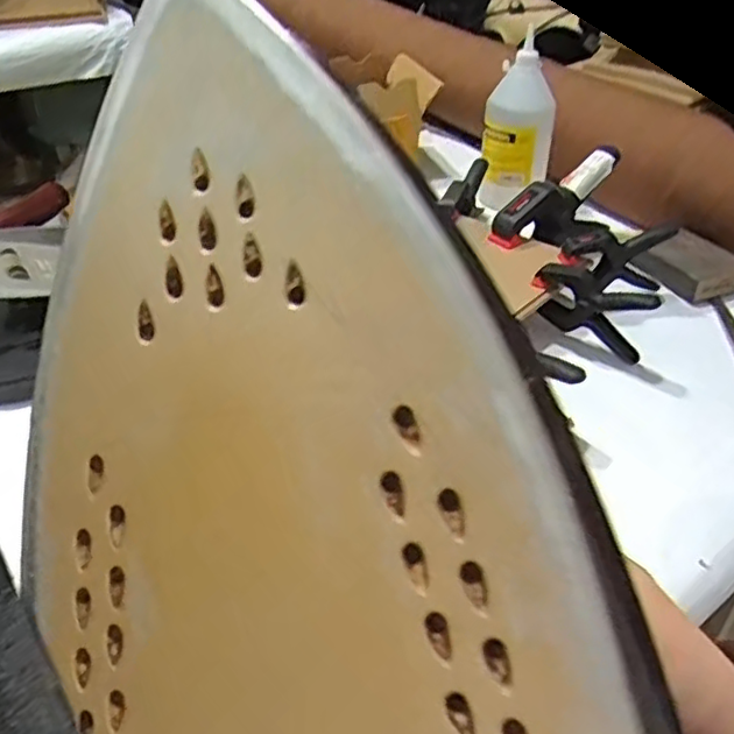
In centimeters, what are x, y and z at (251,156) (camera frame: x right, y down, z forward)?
(-1.8, -3.3, 11.6)

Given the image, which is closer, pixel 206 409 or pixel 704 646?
pixel 206 409

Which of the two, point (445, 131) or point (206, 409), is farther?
point (445, 131)

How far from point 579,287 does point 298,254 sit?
0.558 metres

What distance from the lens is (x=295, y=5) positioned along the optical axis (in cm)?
129.6

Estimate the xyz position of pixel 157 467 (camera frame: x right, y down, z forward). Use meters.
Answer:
(-0.034, 0.017, 0.122)

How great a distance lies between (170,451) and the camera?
12.1 centimetres

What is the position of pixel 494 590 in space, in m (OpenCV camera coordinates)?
(0.017, 0.030, 0.100)

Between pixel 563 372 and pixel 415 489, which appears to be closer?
pixel 415 489

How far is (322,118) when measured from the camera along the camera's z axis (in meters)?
0.111

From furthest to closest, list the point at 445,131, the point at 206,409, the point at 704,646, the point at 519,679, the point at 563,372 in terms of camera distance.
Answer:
the point at 445,131
the point at 563,372
the point at 704,646
the point at 206,409
the point at 519,679

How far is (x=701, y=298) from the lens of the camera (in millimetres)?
722

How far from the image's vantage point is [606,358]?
0.662 meters

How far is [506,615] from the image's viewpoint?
0.325 ft

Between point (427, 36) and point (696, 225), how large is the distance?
1.704ft

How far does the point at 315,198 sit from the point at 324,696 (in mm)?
74

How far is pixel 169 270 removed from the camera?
12.3cm

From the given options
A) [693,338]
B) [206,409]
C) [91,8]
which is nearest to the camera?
[206,409]

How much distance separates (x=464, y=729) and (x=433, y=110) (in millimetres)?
1078

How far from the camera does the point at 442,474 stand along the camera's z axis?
103 mm

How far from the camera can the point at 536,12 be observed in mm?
1233

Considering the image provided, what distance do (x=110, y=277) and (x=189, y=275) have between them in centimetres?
1.6

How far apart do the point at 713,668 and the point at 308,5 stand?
129.5 cm
